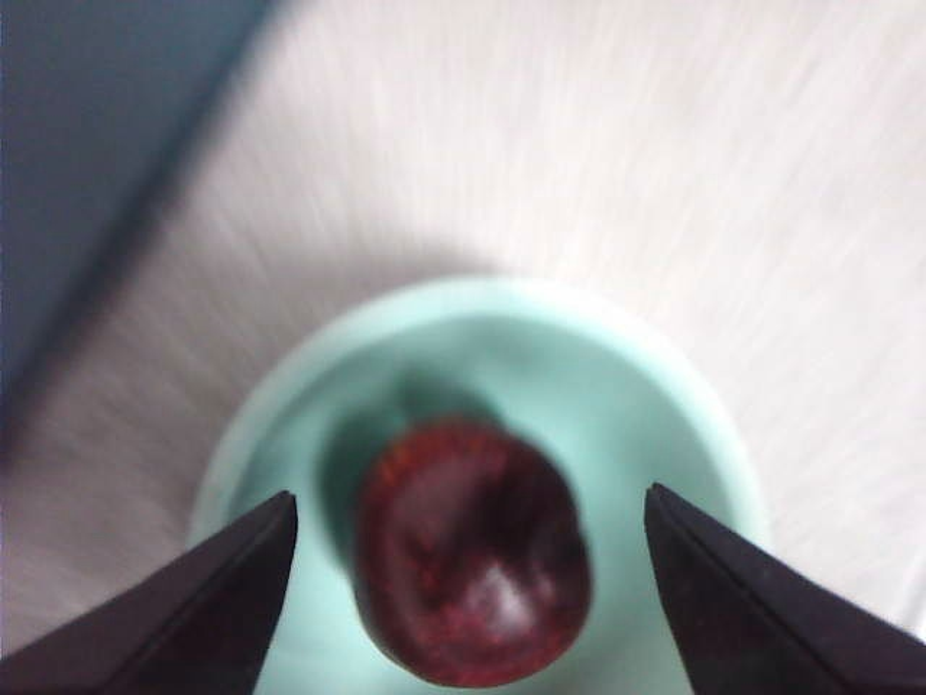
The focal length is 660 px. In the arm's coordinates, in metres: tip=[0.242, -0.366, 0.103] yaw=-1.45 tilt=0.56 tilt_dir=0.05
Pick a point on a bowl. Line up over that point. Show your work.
Bowl: pixel (531, 355)
Going straight down, the gripper lands at: (474, 503)
Error right in the image ≈ 0.017 m
Error up in the image ≈ 0.037 m
Image right, in the arm's axes = (cos(yaw), sin(yaw)) = (cos(-1.45), sin(-1.45)) = (0.121, -0.993)
Image up, in the arm's axes = (-sin(yaw), cos(yaw)) = (0.993, 0.121)
Move = error right · image right + error up · image up = 0.017 · (0.121, -0.993) + 0.037 · (0.993, 0.121) = (0.039, -0.012) m
Goal = tip + move = (0.242, -0.366) + (0.039, -0.012) = (0.281, -0.378) m
Length of the move = √(0.039² + (-0.012)²) = 0.041 m
Already lined up (within 0.02 m)? 0.041 ≥ 0.02, so no
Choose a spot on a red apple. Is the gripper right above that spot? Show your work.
Red apple: pixel (473, 578)
Going straight down, the gripper lands at: (474, 503)
Error right in the image ≈ 0.000 m
Error up in the image ≈ -0.016 m
Image right, in the arm's axes = (cos(yaw), sin(yaw)) = (cos(-1.45), sin(-1.45)) = (0.121, -0.993)
Image up, in the arm's axes = (-sin(yaw), cos(yaw)) = (0.993, 0.121)
Move = error right · image right + error up · image up = 0.000 · (0.121, -0.993) + (-0.016) · (0.993, 0.121) = (-0.016, -0.002) m
Goal = tip + move = (0.242, -0.366) + (-0.016, -0.002) = (0.226, -0.368) m
Length of the move = √((-0.016)² + (-0.002)²) = 0.016 m
Lined up (within 0.02 m)? 0.016 < 0.02, so yes
